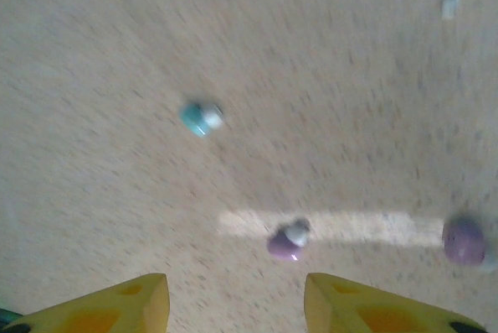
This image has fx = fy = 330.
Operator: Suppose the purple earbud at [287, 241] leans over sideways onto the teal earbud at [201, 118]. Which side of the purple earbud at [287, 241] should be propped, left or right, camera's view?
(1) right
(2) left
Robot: 2
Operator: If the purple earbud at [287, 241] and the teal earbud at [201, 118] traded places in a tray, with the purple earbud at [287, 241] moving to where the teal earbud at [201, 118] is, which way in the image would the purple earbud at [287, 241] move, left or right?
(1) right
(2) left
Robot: 2
